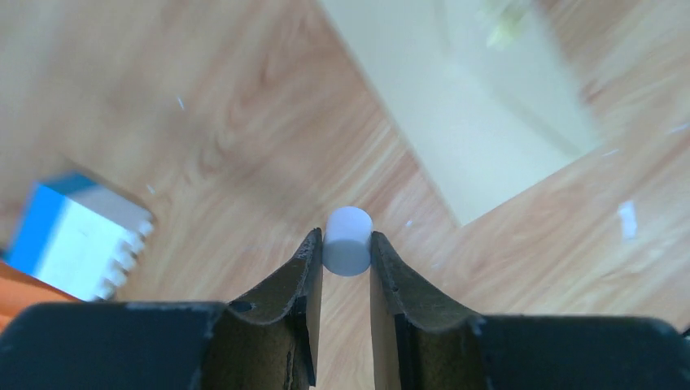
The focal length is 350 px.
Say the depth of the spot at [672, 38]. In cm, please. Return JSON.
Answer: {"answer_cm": 22.1}
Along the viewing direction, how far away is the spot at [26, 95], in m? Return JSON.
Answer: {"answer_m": 0.226}
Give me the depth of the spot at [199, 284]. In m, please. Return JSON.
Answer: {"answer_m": 0.266}
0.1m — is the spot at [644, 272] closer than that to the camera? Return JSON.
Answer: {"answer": false}
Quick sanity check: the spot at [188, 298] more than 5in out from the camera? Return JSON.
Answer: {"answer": true}
